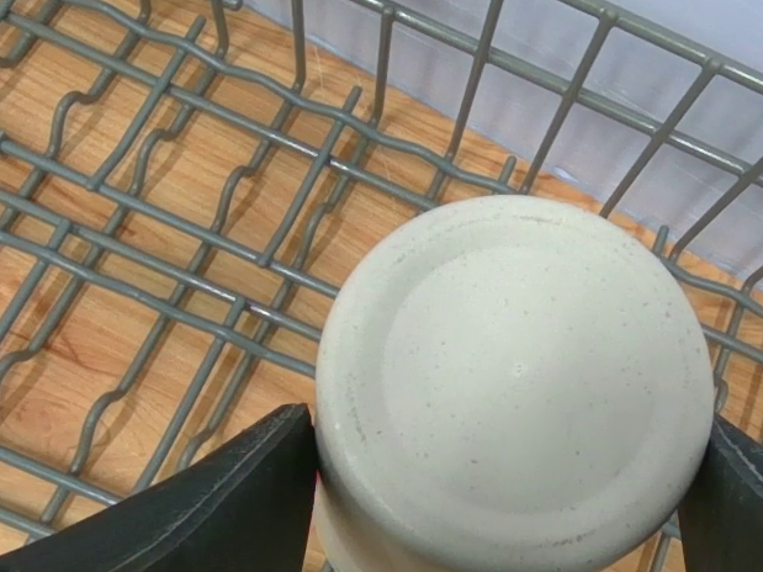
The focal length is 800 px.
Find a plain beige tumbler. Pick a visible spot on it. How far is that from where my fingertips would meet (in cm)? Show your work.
Where the fingertips would meet: pixel (486, 430), depth ≈ 14.9 cm
Plain beige tumbler: pixel (512, 397), depth ≈ 11.4 cm
Forward = object depth − fingertip depth = 11.4 − 14.9 = -3.5 cm
Right of the fingertips ≈ 0.4 cm
Down from the fingertips ≈ -0.9 cm
Total distance = √(forward² + right² + down²) = √((-3.5)² + 0.4² + (-0.9)²) = 3.6 cm
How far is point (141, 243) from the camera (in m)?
0.255
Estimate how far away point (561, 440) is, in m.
0.113
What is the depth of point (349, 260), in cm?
26.6
